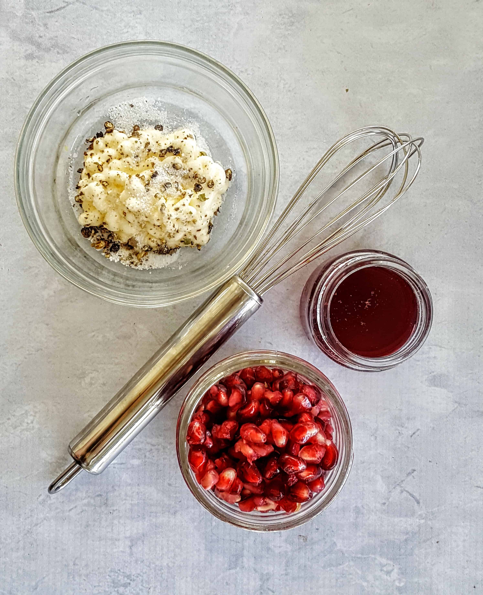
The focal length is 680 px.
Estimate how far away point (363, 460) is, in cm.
35.0
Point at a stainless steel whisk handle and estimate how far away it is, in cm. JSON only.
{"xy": [159, 379], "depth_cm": 30.8}
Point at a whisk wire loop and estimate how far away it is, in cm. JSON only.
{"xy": [350, 210], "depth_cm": 33.9}
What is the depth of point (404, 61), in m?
0.34
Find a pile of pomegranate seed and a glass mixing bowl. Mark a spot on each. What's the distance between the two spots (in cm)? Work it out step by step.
Pile of pomegranate seed: at (262, 440), depth ≈ 29.3 cm
Glass mixing bowl: at (181, 107), depth ≈ 33.2 cm
Offset in the image plane ≈ 16.0 cm
Depth offset = 33.2 − 29.3 = 3.9 cm
Straight-line distance = √(offset in the image plane² + depth offset²) = √(16.0² + 3.9²) = 16.5 cm
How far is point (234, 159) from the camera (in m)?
0.34
